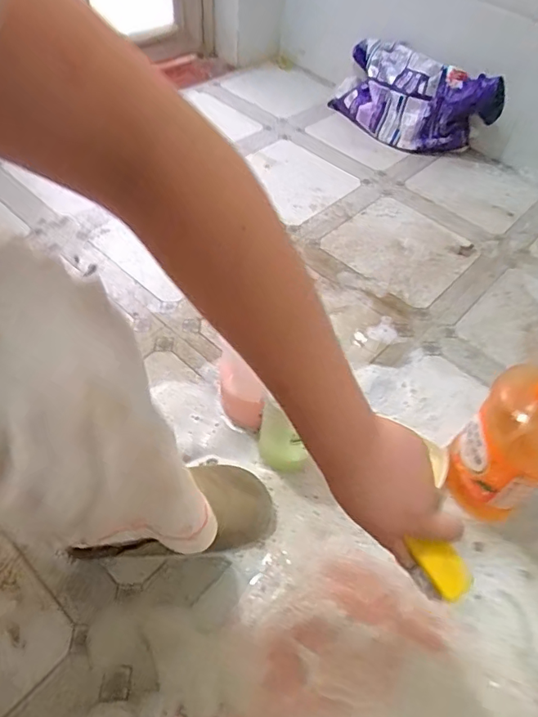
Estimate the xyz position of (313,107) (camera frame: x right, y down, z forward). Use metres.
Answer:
(0.117, -0.657, 1.249)

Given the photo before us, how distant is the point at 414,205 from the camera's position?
1.00m

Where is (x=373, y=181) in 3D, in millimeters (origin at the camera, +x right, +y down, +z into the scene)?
(227, -384, 1040)

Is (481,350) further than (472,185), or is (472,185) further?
(472,185)

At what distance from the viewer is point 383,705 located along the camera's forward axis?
49.7 centimetres

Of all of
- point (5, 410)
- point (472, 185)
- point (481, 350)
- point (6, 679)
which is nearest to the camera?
point (5, 410)

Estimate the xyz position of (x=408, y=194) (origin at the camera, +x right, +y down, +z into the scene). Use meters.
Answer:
(0.295, -0.347, 1.010)

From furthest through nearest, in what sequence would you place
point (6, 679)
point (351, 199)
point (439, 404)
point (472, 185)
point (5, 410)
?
point (472, 185) > point (351, 199) > point (439, 404) > point (6, 679) > point (5, 410)

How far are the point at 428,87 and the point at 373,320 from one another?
2.139 feet

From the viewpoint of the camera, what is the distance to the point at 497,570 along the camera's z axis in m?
0.58

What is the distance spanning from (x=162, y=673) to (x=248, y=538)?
0.495 ft

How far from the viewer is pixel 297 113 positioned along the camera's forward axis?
128.7 centimetres

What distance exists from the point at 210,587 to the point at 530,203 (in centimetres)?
99.8

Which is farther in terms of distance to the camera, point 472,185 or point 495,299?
point 472,185

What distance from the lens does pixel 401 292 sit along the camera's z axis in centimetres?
85.1

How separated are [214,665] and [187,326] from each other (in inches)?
17.74

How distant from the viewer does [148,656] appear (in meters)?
0.52

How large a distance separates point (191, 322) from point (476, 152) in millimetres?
832

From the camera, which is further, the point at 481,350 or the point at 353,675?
the point at 481,350

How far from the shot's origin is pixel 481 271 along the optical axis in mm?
879

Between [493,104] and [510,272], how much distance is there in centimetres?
40.5

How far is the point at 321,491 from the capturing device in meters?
0.62

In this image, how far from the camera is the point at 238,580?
560 mm
